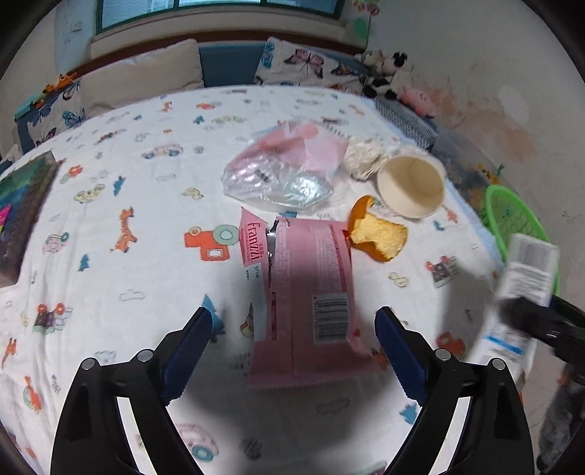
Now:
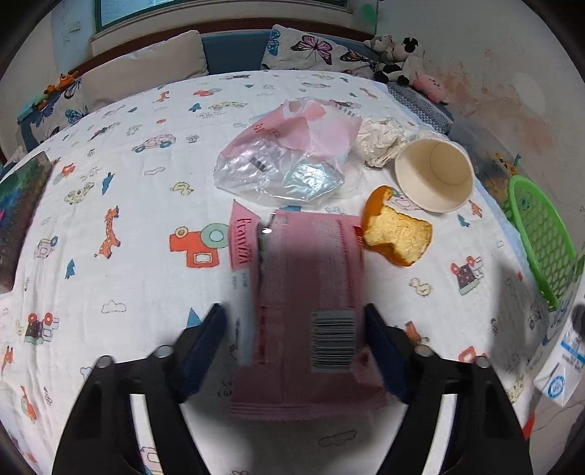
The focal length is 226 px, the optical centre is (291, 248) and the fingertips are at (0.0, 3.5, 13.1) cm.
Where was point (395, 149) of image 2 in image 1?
[377, 164]
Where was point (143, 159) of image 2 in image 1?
[154, 165]
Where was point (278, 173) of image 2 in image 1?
[278, 184]
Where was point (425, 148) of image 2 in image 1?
[405, 163]
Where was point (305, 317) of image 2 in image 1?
[308, 299]
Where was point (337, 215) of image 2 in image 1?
[328, 221]
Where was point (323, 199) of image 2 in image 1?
[316, 206]
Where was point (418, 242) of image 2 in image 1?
[395, 242]
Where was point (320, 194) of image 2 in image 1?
[313, 202]
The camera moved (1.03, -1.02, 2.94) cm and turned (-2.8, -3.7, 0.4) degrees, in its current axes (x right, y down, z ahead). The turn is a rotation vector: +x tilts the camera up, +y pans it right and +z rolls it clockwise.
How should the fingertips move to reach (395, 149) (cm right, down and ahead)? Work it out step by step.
Same point in image 1: (377, 164)
Lens distortion: too large to triangulate
Depth: about 17.5 cm
Right of the camera: about 9.4 cm
Down from the camera: about -9.0 cm
Offset = (right, down, depth) - fingertips = (9.4, -9.0, 17.5) - (0.0, 3.5, 13.1) = (9.4, -12.5, 4.4) cm
Would the fingertips close on that exact spot? no
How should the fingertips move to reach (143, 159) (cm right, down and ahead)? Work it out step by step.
Same point in image 1: (154, 165)
Lens distortion: too large to triangulate
Depth: about 18.1 cm
Right of the camera: about -15.1 cm
Down from the camera: about -9.2 cm
Offset = (right, down, depth) - fingertips = (-15.1, -9.2, 18.1) - (0.0, 3.5, 13.1) = (-15.1, -12.7, 5.0) cm
Would the fingertips close on that exact spot? no
